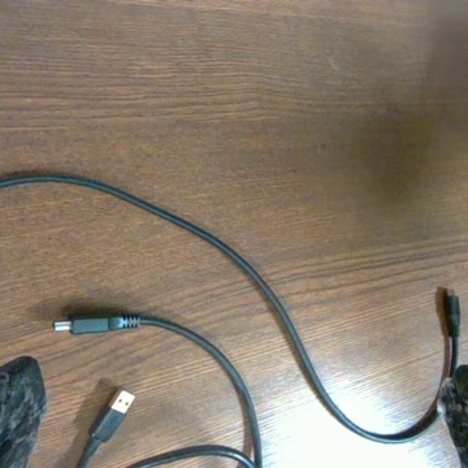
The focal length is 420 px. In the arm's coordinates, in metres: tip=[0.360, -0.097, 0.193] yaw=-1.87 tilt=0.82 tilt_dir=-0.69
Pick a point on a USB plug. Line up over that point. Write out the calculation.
USB plug: at (117, 410)
Spot straight below the gripper: (132, 366)
Gap right in the image ≈ -0.008 m
Gap up in the image ≈ -0.026 m
Image right, in the arm's axes = (cos(yaw), sin(yaw)) = (cos(-1.87), sin(-1.87)) = (-0.295, -0.956)
Image up, in the arm's axes = (-sin(yaw), cos(yaw)) = (0.956, -0.295)
Move = gap right × image right + gap up × image up = -0.008 × (-0.295, -0.956) + (-0.026) × (0.956, -0.295) = (-0.022, 0.015) m
New position = tip + move = (0.360, -0.097) + (-0.022, 0.015) = (0.338, -0.082) m
Length of the move = √((-0.022)² + 0.015²) = 0.027 m
Lined up before moving (within 0.02 m)? 0.027 ≥ 0.02, so no
